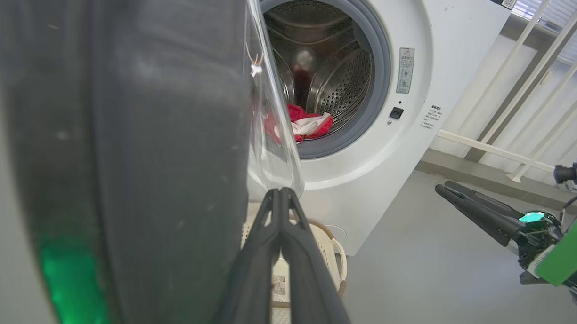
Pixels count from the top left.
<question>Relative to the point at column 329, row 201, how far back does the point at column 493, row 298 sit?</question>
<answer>approximately 4.7 inches</answer>
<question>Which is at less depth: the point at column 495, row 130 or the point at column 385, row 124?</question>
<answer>the point at column 385, row 124</answer>
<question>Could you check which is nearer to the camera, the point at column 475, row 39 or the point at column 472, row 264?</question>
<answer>the point at column 475, row 39</answer>
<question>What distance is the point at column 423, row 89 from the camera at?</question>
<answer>approximately 16.2 inches</answer>
